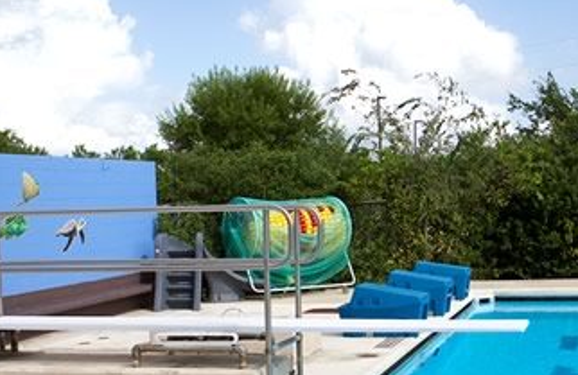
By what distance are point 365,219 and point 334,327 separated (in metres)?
10.1

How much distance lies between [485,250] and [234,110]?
2494cm

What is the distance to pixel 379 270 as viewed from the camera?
16.9m

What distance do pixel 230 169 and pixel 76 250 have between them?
4.47 metres

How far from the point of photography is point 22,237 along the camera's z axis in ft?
40.0

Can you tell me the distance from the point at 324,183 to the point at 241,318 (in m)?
9.45

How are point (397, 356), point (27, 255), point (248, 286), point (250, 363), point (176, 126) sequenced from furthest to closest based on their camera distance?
1. point (176, 126)
2. point (248, 286)
3. point (27, 255)
4. point (397, 356)
5. point (250, 363)

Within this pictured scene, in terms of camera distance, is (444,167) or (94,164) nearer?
(94,164)

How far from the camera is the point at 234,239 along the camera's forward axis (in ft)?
50.8

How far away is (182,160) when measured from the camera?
17463 millimetres

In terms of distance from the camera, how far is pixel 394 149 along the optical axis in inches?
672

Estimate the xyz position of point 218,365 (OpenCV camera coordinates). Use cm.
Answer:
(-50, 126, 714)

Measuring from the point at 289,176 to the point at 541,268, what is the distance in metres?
4.85

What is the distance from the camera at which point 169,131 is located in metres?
43.4

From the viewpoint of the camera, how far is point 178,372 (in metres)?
6.89

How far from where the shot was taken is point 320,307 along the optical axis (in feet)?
44.7

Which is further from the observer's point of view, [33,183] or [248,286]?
[248,286]

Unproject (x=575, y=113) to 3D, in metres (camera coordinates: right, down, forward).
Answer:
(5.11, -1.31, 17.25)

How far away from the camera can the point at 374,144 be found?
17.5 meters

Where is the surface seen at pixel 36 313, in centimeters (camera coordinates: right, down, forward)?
(-280, 140, 1141)

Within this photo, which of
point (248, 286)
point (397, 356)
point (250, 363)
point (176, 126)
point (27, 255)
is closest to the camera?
point (250, 363)

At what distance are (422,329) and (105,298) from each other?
6.55m

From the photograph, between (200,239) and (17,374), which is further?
(200,239)
